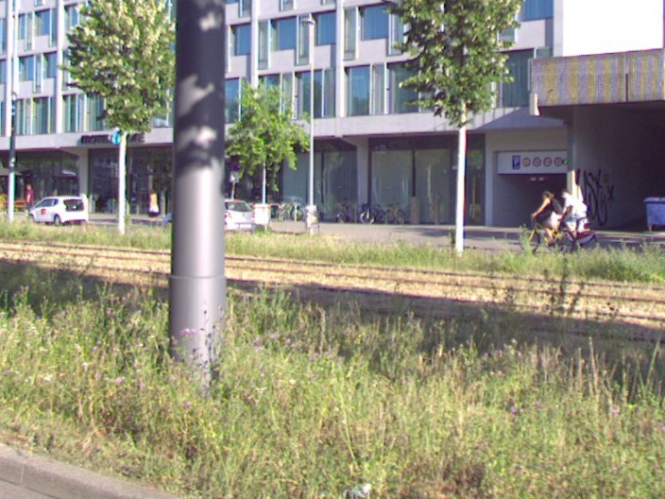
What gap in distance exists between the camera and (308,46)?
4667 cm

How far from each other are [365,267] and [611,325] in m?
7.62

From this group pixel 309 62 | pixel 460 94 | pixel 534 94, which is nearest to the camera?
pixel 460 94

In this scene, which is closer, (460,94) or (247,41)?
(460,94)

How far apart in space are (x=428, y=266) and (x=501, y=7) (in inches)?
194

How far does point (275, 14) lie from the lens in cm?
4789

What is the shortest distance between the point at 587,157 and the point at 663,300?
28904 millimetres

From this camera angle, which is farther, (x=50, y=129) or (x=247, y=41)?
(x=50, y=129)

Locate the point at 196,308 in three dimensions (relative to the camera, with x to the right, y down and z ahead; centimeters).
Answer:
(-147, 61, 1033)

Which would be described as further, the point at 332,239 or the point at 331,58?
the point at 331,58

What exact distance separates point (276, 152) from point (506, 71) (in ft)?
73.5

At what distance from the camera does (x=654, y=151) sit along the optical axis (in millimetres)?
45549

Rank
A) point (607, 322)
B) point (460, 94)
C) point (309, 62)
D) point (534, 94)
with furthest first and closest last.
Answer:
point (309, 62), point (534, 94), point (460, 94), point (607, 322)

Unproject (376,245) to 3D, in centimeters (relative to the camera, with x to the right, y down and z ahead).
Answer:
(90, -10, 1948)

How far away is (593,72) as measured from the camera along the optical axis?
3419 cm

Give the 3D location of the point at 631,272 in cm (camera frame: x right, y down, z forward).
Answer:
(447, 32, 1415)

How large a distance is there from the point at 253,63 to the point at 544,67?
18442 millimetres

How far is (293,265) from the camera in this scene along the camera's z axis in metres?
16.8

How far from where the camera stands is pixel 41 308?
9088 millimetres

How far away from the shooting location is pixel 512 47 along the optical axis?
1735 cm

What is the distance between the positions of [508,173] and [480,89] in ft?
83.0

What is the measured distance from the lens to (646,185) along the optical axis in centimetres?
4483

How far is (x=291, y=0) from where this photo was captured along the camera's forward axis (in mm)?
47093
